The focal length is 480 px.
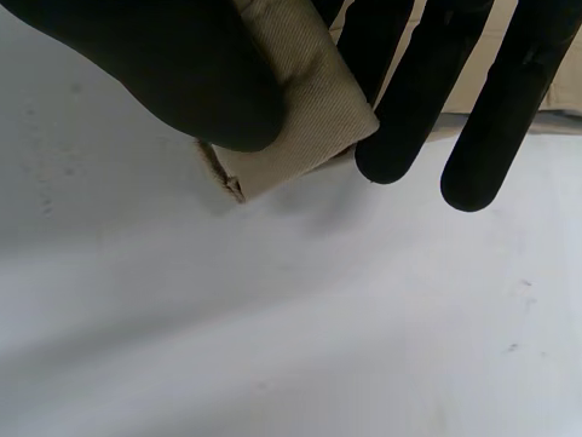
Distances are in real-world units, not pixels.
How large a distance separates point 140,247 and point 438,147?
0.139 meters

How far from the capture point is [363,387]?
198mm

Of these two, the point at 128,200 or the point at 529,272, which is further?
the point at 529,272

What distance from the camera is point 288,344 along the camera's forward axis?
0.603 feet

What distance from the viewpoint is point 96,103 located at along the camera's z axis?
156 millimetres

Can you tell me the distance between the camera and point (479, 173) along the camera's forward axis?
118 millimetres

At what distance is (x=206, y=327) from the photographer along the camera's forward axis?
171 millimetres

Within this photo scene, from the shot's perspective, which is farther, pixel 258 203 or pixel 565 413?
pixel 565 413

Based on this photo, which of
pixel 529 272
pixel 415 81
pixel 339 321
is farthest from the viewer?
pixel 529 272

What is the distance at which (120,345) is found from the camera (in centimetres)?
15.9

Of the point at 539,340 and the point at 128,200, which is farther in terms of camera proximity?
the point at 539,340

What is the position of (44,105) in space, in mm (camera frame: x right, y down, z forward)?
(-76, -35, 150)

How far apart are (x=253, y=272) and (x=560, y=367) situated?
189mm

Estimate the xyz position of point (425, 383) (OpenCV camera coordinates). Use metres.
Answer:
(0.060, 0.074, 0.212)

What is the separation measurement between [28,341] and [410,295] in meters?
0.145

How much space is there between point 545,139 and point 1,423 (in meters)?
0.269

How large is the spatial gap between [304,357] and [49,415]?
8.6 cm

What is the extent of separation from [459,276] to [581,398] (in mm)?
120

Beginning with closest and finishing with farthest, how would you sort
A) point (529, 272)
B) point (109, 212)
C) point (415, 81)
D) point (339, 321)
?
point (415, 81)
point (109, 212)
point (339, 321)
point (529, 272)

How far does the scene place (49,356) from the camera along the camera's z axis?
0.151 meters

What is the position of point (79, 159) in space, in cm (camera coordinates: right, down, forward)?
(-6.7, -1.9, 15.4)

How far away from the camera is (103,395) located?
0.157 meters

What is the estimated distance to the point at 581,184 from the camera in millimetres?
266
